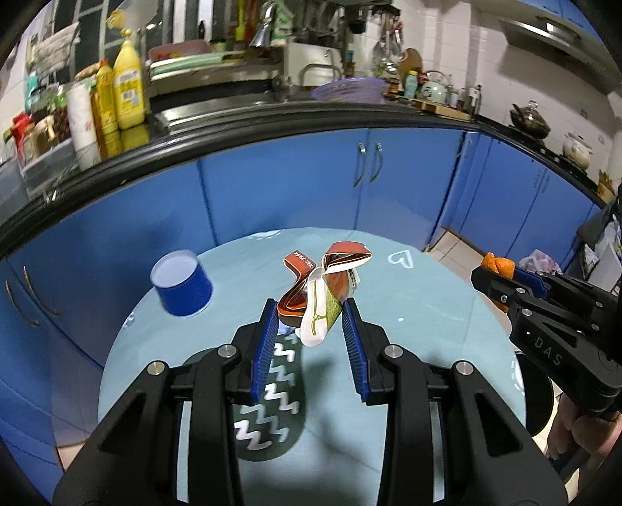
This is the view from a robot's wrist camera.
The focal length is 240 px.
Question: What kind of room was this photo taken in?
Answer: It was taken in a kitchen.

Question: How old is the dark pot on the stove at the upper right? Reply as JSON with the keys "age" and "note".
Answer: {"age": null, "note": "The photo can't show how old the pot is."}

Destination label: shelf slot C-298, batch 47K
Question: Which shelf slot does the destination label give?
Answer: Shelf slot C-298

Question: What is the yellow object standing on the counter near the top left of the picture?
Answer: It is a yellow plastic bottle with a label on it.

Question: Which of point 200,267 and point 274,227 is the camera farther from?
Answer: point 274,227

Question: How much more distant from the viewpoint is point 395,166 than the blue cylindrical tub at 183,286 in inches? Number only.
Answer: 14.4

